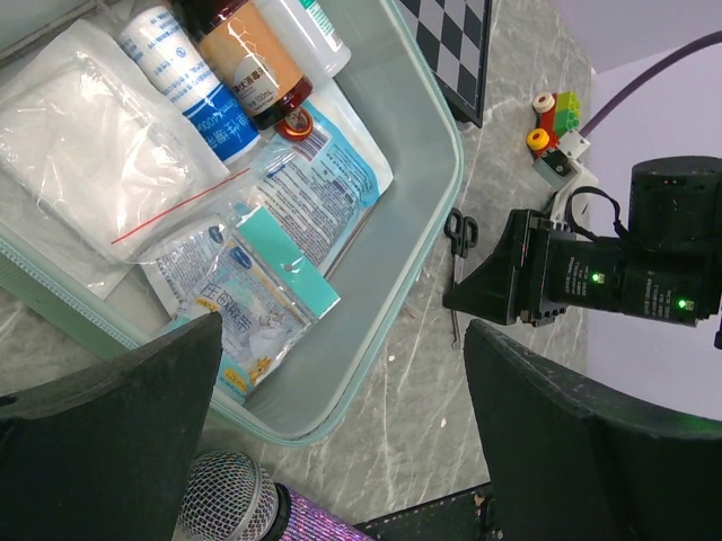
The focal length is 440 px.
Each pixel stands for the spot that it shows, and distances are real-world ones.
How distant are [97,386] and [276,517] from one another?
0.206 m

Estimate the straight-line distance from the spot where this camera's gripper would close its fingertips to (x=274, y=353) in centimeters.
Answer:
12.3

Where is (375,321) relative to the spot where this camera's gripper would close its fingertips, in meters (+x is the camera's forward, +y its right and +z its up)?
(0.112, 0.015, -0.011)

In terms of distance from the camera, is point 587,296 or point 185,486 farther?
point 587,296

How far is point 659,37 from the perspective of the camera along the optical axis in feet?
2.476

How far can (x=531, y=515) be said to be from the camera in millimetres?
90

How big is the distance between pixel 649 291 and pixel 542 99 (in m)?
0.400

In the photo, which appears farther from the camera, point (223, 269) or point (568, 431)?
point (223, 269)

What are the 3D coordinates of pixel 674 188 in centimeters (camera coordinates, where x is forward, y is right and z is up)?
(28.3, 20.4, 5.5)

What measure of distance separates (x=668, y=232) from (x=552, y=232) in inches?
3.40

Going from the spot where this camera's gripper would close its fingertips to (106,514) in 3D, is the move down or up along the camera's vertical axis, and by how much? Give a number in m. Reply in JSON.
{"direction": "down", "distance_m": 0.028}

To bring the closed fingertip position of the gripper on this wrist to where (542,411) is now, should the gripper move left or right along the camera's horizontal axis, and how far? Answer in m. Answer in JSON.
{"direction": "right", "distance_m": 0.041}

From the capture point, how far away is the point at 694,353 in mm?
672

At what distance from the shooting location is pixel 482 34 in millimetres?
485

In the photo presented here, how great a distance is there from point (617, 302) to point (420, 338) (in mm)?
169

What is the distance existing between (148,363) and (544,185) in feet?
2.121

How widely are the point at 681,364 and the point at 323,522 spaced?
66.0 cm

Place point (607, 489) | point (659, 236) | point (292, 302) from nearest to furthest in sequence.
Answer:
point (607, 489), point (292, 302), point (659, 236)

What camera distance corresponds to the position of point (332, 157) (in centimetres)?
31.6

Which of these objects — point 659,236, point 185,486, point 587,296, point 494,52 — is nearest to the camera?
point 185,486

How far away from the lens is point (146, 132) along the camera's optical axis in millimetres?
225

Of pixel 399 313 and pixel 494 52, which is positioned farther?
pixel 494 52

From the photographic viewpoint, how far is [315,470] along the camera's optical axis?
1.073 ft

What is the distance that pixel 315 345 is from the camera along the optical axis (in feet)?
0.917

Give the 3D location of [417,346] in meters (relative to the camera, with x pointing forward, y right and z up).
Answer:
(0.418, 0.055, -0.069)

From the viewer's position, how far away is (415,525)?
0.405m

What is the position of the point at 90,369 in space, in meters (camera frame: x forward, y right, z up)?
(0.096, -0.059, -0.021)
